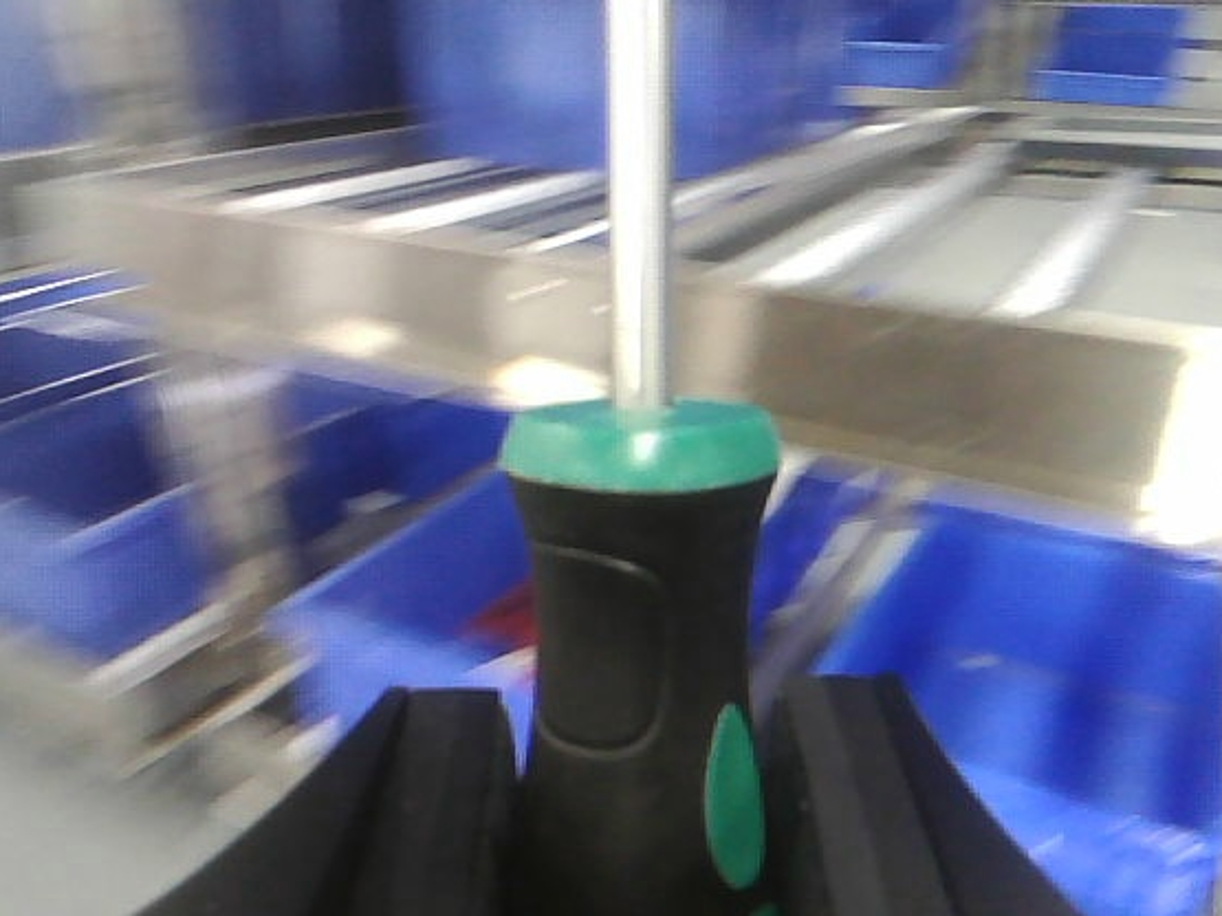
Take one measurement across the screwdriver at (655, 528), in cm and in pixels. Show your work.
Physical size ~ 2.2 cm
Edges: (527, 529), (758, 528)
Size in the image = sqrt((758 - 527)**2 + (529 - 528)**2) = 231 px
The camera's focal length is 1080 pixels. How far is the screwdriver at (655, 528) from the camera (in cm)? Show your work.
Distance from the camera = focal length * physical size / size in the image = 1080 * 2.2 / 231 = 10.3 cm
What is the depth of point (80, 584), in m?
1.14
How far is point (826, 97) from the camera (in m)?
1.36
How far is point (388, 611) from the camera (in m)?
1.19
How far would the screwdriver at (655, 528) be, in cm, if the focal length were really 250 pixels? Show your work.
Distance from the camera = focal length * physical size / size in the image = 250 * 2.2 / 231 = 2.4 cm
